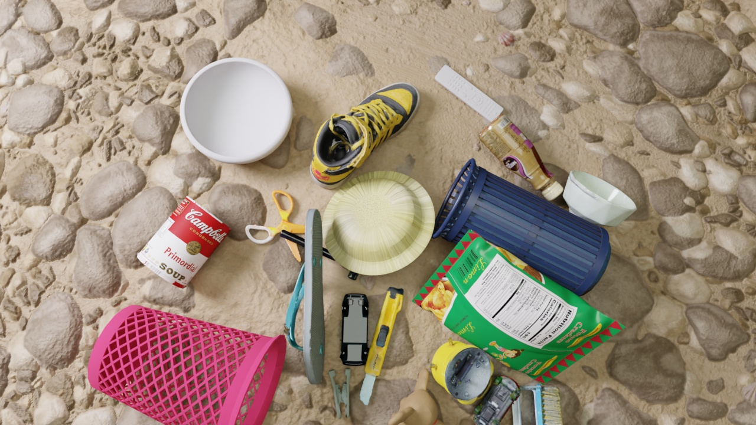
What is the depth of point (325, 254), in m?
0.866
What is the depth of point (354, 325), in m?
0.842
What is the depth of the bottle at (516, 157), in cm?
91.6
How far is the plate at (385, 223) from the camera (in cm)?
85.7
